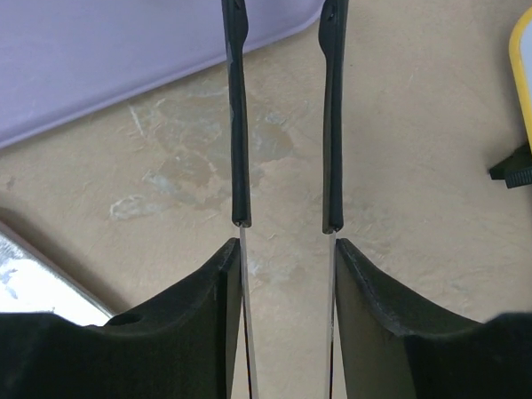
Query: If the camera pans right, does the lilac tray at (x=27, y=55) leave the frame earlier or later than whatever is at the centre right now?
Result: Earlier.
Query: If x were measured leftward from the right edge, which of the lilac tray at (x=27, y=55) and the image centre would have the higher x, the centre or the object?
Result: The object.
